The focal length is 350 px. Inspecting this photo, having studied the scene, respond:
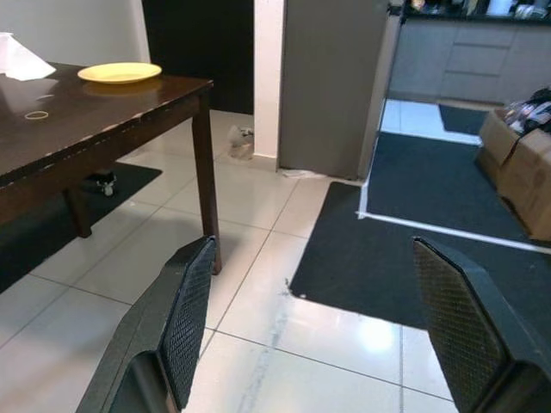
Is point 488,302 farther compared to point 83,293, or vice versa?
point 83,293

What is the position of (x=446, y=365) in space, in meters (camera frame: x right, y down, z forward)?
(0.044, 0.042, 0.089)

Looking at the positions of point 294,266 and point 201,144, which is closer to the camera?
point 201,144

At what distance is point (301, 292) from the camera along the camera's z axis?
112.2 cm

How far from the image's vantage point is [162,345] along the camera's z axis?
6.8 cm

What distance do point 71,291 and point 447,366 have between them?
1256 mm

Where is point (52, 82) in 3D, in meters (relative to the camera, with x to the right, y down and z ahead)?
(-0.542, -0.291, 0.850)

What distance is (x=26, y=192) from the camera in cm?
49.2

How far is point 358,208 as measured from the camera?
61.41 inches

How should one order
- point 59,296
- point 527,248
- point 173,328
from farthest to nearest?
point 527,248 > point 59,296 > point 173,328

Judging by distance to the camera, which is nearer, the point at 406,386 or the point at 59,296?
the point at 406,386

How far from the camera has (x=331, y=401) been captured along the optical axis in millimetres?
830

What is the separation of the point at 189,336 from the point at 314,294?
3.530 ft

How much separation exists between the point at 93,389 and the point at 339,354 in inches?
38.26

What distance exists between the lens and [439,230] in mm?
1435

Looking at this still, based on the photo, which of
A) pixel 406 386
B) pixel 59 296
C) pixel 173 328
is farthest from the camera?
pixel 59 296

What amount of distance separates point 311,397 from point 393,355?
25.9cm

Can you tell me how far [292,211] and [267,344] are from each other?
2.230 feet

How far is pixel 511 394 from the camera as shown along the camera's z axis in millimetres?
70

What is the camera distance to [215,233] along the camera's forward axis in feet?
3.643

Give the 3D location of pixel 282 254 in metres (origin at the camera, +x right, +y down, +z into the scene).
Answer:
(0.027, 0.192, 1.283)

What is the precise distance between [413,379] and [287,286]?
44.2 cm

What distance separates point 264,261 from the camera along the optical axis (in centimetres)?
124.9
